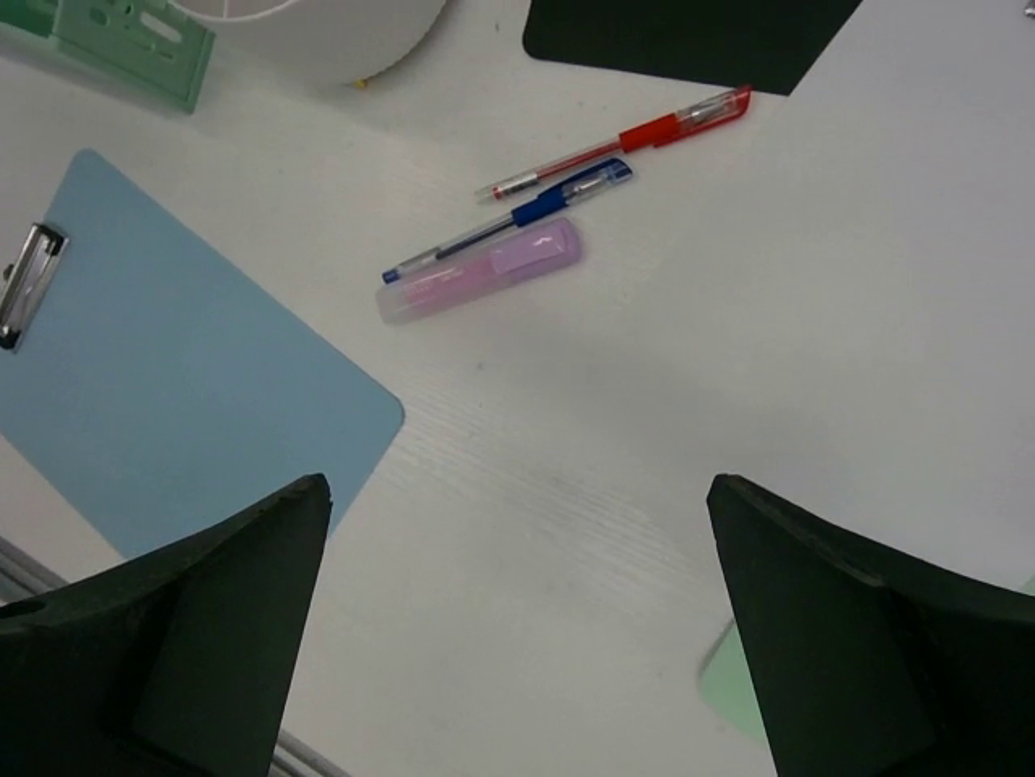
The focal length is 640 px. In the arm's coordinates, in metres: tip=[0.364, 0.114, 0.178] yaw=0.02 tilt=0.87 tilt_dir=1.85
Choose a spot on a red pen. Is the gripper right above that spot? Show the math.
Red pen: at (728, 106)
Going straight down, the gripper lands at: (630, 434)
Gap right in the image: about 0.050 m
Gap up in the image: about 0.161 m
Image right, in the arm's axes = (cos(yaw), sin(yaw)) = (cos(0.02), sin(0.02)) = (1.000, 0.020)
Image up, in the arm's axes = (-sin(yaw), cos(yaw)) = (-0.020, 1.000)
Move = gap right * image right + gap up * image up = 0.050 * (1.000, 0.020) + 0.161 * (-0.020, 1.000) = (0.047, 0.162) m
Target = tip + move = (0.364, 0.114) + (0.047, 0.162) = (0.411, 0.276) m
Length of the move = sqrt(0.047^2 + 0.162^2) = 0.169 m
Lined up (within 0.02 m)? 0.169 >= 0.02, so no
